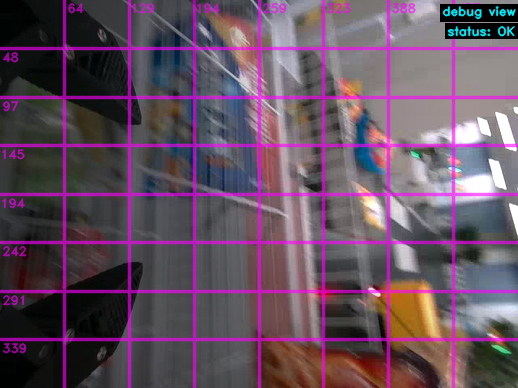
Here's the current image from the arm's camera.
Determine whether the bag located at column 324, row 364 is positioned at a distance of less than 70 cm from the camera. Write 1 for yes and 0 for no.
1
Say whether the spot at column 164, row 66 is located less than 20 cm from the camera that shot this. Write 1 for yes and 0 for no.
0
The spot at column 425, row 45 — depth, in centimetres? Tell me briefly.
The depth is 153.9 cm.
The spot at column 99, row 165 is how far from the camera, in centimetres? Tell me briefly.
I'd estimate 46.8 cm.
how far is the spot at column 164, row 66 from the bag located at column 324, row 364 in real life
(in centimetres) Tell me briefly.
Approximately 42.7 cm.
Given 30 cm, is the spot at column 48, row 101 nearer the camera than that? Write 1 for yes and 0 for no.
0
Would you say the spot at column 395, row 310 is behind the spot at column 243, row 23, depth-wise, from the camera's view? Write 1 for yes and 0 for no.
1
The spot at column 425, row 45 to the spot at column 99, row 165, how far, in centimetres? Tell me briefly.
The distance is about 163.6 cm.
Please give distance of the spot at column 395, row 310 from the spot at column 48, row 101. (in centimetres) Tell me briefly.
Estimated: 307.1 cm.
